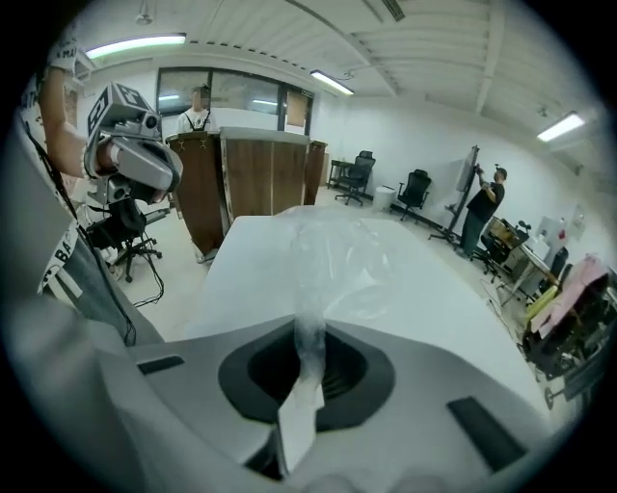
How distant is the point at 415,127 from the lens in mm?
2178

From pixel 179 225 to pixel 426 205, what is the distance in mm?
4599

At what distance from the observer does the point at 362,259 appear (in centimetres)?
30.7

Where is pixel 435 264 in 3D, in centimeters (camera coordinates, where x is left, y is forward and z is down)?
(-32.9, 31.0, 5.2)

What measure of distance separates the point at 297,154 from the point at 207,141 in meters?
0.68

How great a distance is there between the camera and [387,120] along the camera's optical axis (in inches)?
99.82

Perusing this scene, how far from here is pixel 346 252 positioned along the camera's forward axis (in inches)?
12.68

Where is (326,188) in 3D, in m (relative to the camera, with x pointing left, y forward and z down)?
(-0.455, 3.978, -1.625)

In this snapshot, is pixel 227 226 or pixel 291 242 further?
pixel 227 226

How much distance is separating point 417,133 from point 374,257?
12.242 ft

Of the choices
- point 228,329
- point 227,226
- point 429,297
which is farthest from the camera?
point 227,226

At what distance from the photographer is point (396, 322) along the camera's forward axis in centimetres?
18.6

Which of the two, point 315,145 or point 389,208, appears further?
point 389,208

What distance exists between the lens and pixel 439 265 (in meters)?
0.31

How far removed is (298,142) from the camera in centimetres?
103.0

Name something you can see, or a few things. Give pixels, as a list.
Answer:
- clear plastic bag (331, 253)
- person (479, 206)

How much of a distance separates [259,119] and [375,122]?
2724mm

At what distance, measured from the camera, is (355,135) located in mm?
3227
